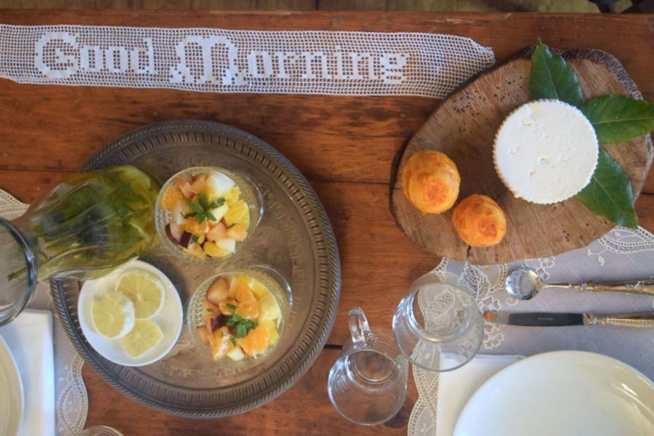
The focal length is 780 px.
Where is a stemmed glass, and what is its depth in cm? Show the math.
Position in the image: (438, 323)
Endpoints: (433, 274), (443, 370)
Apparent size = √((443 − 433)² + (370 − 274)²) = 97 px
True size ≈ 11.1 cm
Depth = focal length × true size ÷ apparent size = 780 × 11.1 ÷ 97 = 89.3 cm
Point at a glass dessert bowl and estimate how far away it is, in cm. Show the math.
Position in the image: (207, 213)
Endpoints: (156, 226), (261, 199)
Apparent size = √((261 − 156)² + (226 − 199)²) = 108 px
True size ≈ 11.8 cm
Depth = focal length × true size ÷ apparent size = 780 × 11.8 ÷ 108 = 85.2 cm
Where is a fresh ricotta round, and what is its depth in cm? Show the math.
Position in the image: (546, 151)
Endpoints: (506, 184), (586, 118)
Apparent size = √((586 − 506)² + (184 − 118)²) = 104 px
True size ≈ 11.4 cm
Depth = focal length × true size ÷ apparent size = 780 × 11.4 ÷ 104 = 85.5 cm
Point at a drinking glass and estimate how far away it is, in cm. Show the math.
Position in the image: (368, 374)
Endpoints: (360, 309), (369, 424)
Apparent size = √((369 − 360)² + (424 − 309)²) = 115 px
True size ≈ 13.3 cm
Depth = focal length × true size ÷ apparent size = 780 × 13.3 ÷ 115 = 90.2 cm
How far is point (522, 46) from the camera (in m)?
0.893
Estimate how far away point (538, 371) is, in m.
0.878
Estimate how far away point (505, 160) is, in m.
0.860
